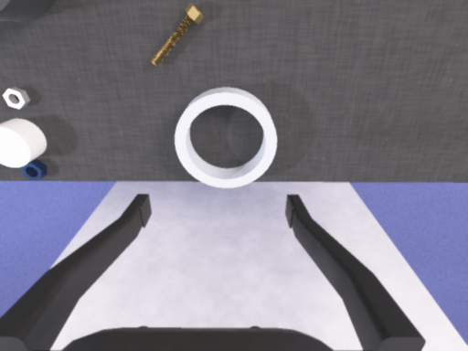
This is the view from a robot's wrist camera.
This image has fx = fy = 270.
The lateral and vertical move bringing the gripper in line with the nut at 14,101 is 20 centimetres left and 5 centimetres up.
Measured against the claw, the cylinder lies left.
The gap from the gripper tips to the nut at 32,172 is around 24 centimetres.
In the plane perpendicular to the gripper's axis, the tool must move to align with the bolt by 4 centimetres left and 11 centimetres up.
